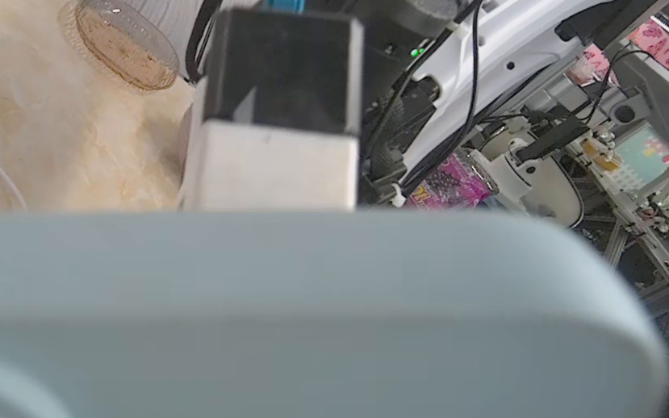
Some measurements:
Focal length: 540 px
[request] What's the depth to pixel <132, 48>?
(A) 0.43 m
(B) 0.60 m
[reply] (B) 0.60 m
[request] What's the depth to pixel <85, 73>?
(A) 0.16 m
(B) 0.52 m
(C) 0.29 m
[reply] (B) 0.52 m
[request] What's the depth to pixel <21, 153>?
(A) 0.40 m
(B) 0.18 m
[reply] (A) 0.40 m
